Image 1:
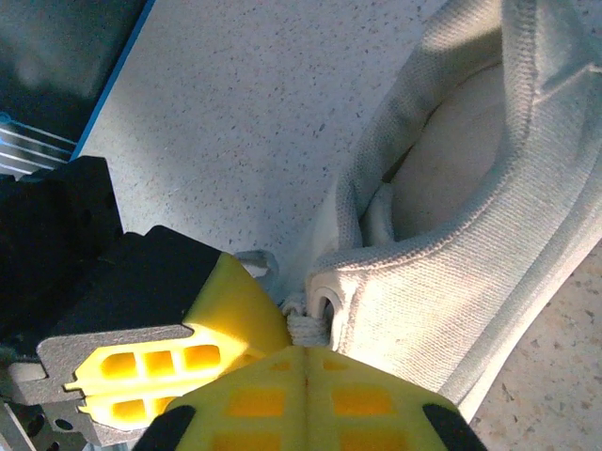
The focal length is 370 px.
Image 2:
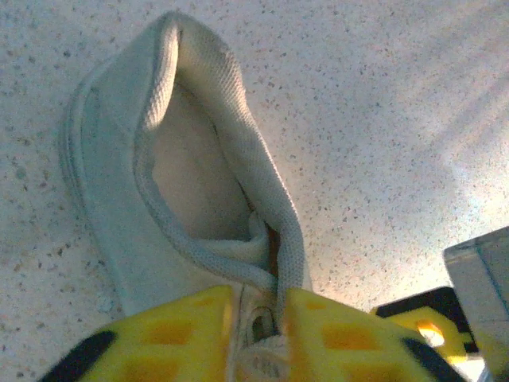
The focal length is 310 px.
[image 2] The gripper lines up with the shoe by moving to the left.
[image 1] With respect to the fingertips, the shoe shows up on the right side of the frame.
